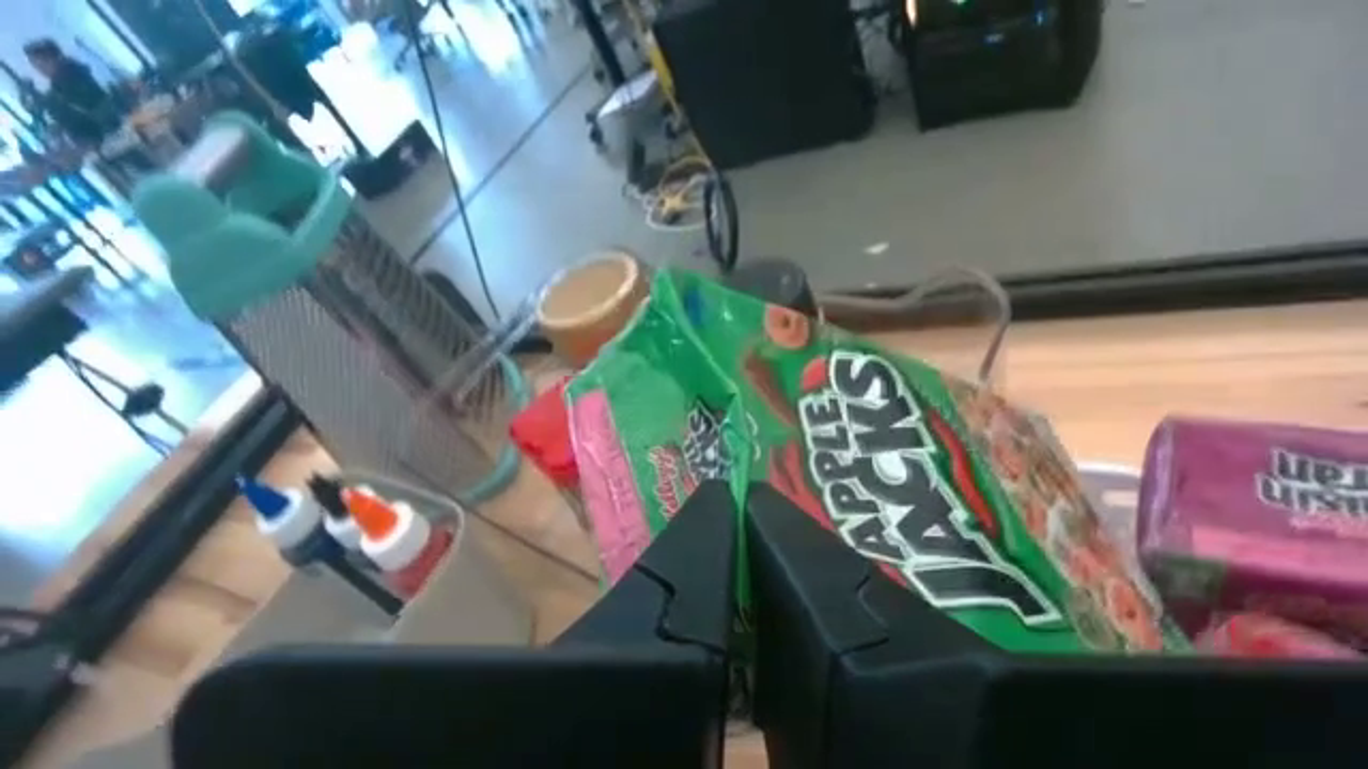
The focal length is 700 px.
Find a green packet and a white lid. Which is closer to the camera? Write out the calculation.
Green packet: pixel (734, 391), depth ≈ 12.3 cm
White lid: pixel (392, 552), depth ≈ 30.3 cm
Compare the depths: 12.3 < 30.3
Answer: green packet
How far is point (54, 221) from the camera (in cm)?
366.0
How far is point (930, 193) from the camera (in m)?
1.986
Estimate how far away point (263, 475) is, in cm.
59.0
